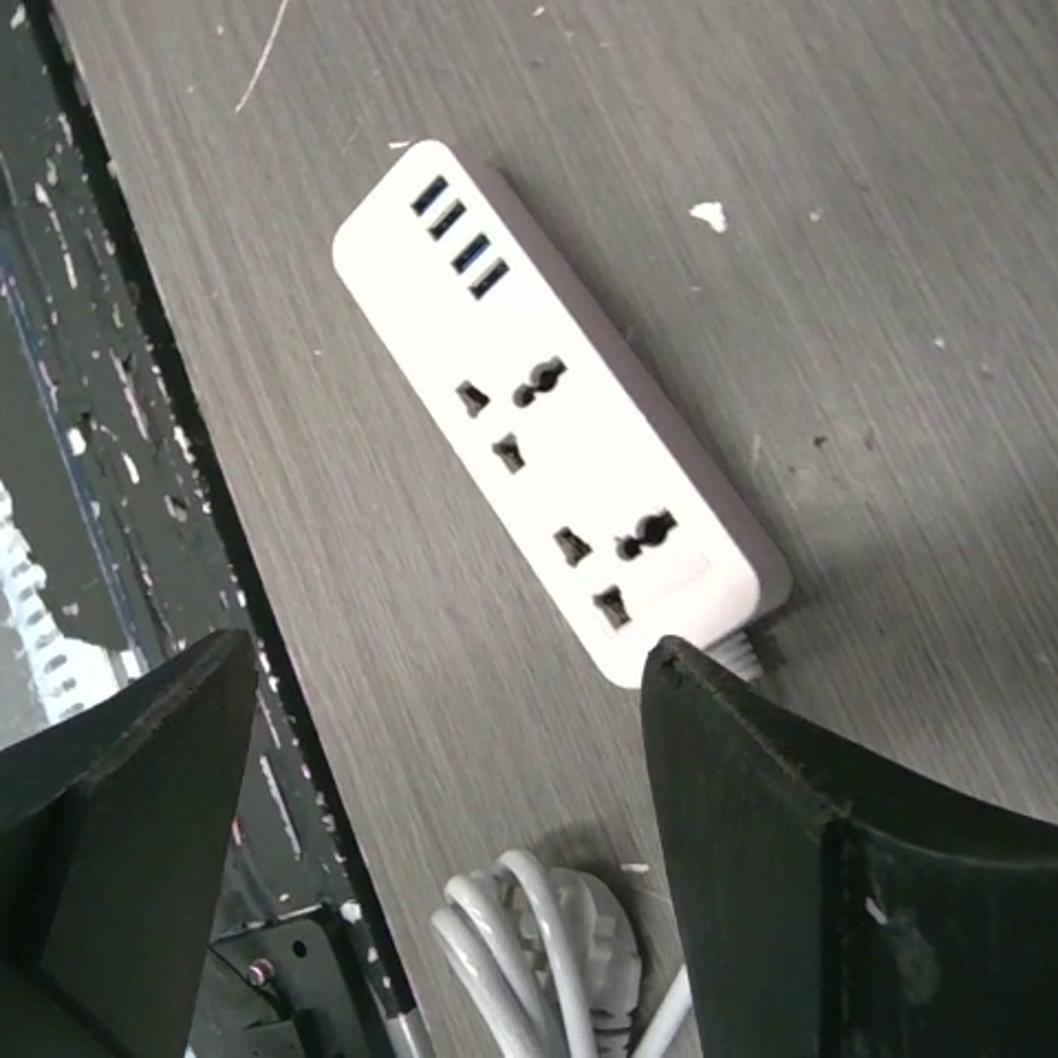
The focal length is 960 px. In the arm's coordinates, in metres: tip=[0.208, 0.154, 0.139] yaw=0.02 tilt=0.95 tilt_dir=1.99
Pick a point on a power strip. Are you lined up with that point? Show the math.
Power strip: at (655, 560)
Where the gripper would land if it went straight down: (641, 602)
Error right in the image ≈ 0.004 m
Error up in the image ≈ 0.010 m
Image right, in the arm's axes = (cos(yaw), sin(yaw)) = (cos(0.02), sin(0.02)) = (1.000, 0.020)
Image up, in the arm's axes = (-sin(yaw), cos(yaw)) = (-0.020, 1.000)
Move = error right × image right + error up × image up = 0.004 × (1.000, 0.020) + 0.010 × (-0.020, 1.000) = (0.004, 0.010) m
Target = tip + move = (0.208, 0.154) + (0.004, 0.010) = (0.212, 0.164) m
Length of the move = √(0.004² + 0.010²) = 0.011 m
Lined up (within 0.02 m)? 0.011 < 0.02, so yes
